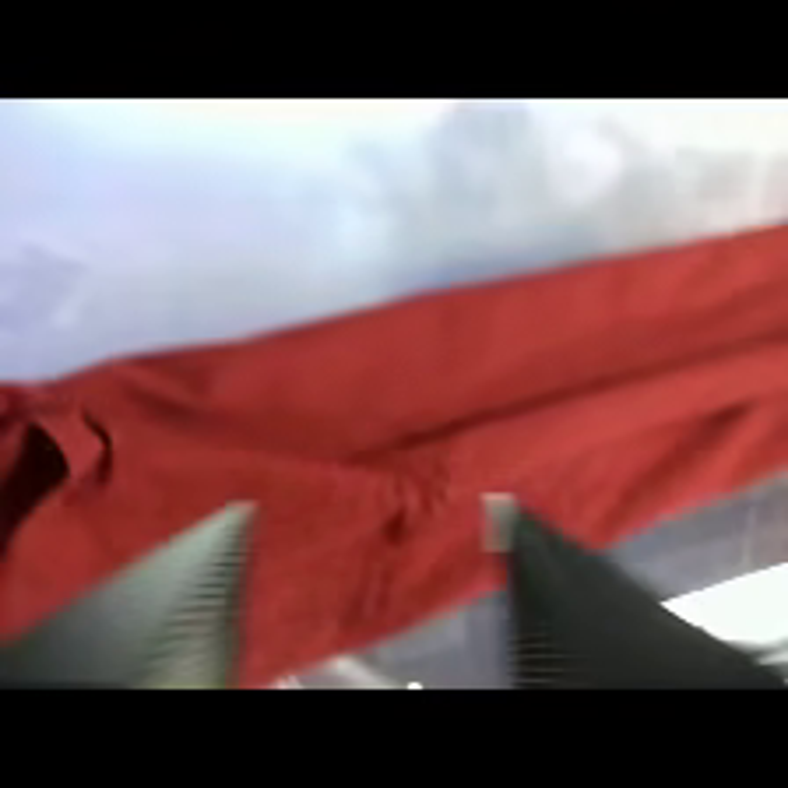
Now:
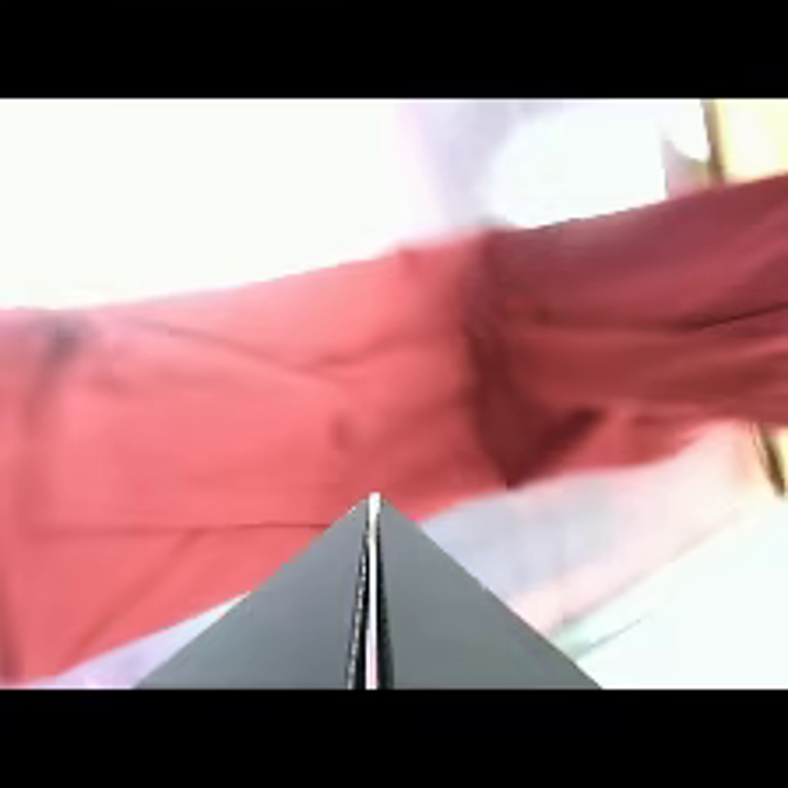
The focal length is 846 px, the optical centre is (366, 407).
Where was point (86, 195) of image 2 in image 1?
[420, 179]
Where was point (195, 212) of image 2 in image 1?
[523, 215]
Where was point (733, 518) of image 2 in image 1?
out of view
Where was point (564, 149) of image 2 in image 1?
out of view
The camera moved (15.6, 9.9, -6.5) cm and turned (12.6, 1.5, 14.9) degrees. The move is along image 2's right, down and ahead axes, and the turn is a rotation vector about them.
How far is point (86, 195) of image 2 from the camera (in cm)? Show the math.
Match in image 1: (420, 179)
Lens distortion: small
With the camera's turn undone = (420, 179) rotated by (-12.6, -1.5, -14.9) degrees = (362, 365)
Parallax in x = 362 − 86 = 276 px
Pixels from centre = 362 − 366 = -4 px
Depth = (focal length × move right − pixels from centre × move ahead) ÷ parallax = (846 × 15.6 − (-4) × (-6.5)) ÷ 276 = (13197.6 − 26) ÷ 276 = 13171.6 ÷ 276 = 47.7 cm
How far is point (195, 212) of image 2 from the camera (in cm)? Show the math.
Match in image 1: (523, 215)
Lens distortion: small
With the camera's turn undone = (523, 215) rotated by (-12.6, -1.5, -14.9) degrees = (467, 373)
Parallax in x = 467 − 195 = 272 px
Pixels from centre = 467 − 366 = 101 px
Depth = (focal length × move right − pixels from centre × move ahead) ÷ parallax = (846 × 15.6 − 101 × (-6.5)) ÷ 272 = (13197.6 − (-656.5)) ÷ 272 = 13854.1 ÷ 272 = 50.9 cm
